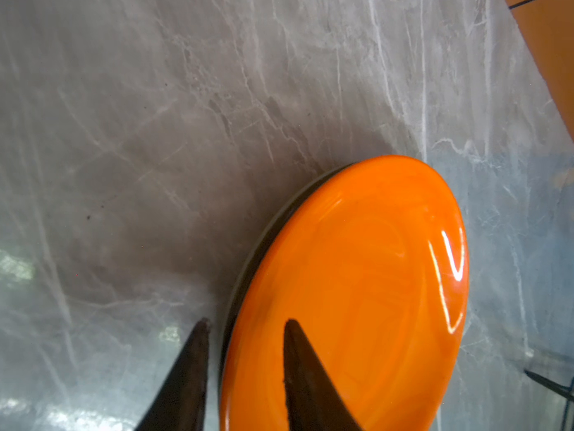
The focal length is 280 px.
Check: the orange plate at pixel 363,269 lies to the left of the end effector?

No

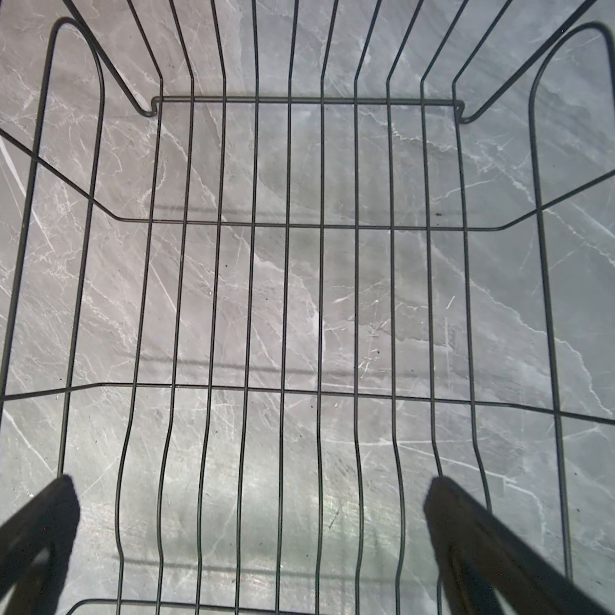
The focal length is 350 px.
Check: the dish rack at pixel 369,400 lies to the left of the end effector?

No

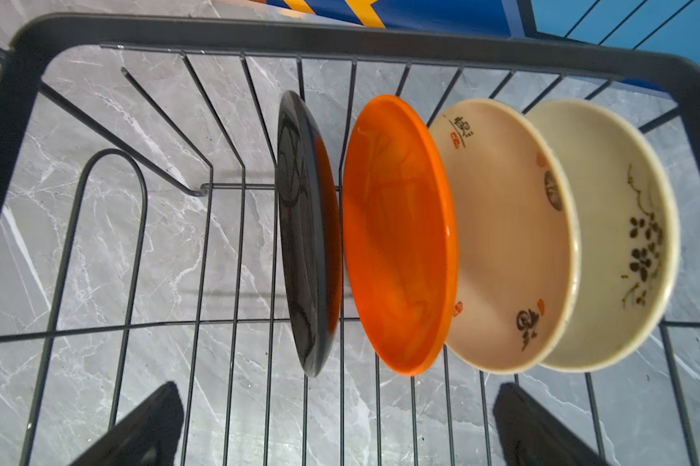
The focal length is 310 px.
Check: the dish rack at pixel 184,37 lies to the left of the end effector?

Yes

